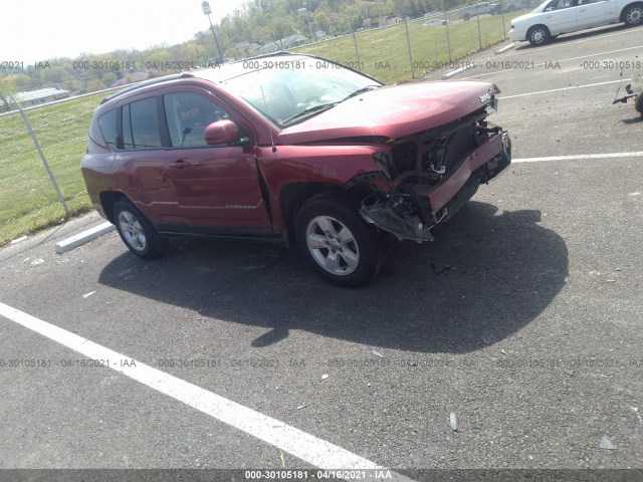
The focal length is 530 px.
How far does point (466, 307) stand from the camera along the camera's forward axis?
3.85 metres

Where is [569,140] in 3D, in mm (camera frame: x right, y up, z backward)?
(3249, 1325, -6992)

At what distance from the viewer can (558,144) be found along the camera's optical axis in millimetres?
6969

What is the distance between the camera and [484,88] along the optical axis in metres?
4.65

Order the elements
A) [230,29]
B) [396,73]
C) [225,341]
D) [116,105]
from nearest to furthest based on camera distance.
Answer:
[225,341] → [116,105] → [396,73] → [230,29]

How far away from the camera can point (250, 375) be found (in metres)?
3.74

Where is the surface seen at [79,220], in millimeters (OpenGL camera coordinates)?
(-4016, 342, -8859)

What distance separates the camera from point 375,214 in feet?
12.9

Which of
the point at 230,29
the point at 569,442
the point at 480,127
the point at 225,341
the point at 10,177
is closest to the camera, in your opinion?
the point at 569,442

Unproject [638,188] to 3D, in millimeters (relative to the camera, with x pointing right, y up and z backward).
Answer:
(3011, 501, -5062)

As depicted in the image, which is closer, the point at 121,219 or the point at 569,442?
the point at 569,442

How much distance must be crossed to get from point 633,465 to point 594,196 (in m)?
3.33

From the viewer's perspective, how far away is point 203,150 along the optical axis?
4.96m

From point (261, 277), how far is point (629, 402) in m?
3.30

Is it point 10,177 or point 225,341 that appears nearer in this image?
point 225,341

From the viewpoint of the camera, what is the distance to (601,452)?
2.49 m

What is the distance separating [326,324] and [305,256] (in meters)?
0.76

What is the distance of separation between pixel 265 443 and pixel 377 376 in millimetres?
809

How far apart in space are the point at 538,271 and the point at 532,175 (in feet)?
7.92

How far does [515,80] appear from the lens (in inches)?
504

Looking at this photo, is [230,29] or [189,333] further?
[230,29]

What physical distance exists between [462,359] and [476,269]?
118 cm

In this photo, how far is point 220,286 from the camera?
17.1 ft
